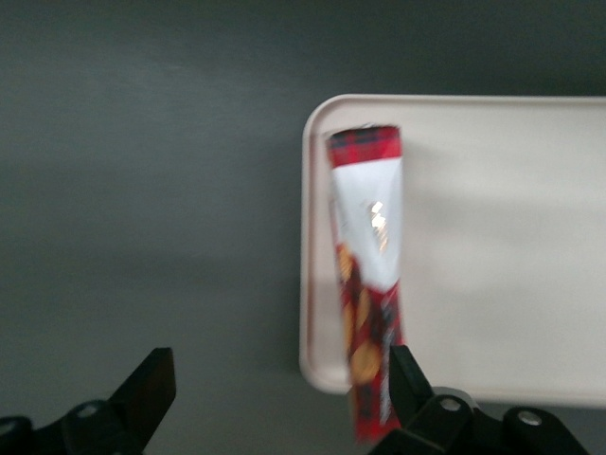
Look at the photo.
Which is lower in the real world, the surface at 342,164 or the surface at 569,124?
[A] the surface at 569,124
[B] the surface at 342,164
A
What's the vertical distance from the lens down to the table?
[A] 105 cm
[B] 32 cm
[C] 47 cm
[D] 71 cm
B
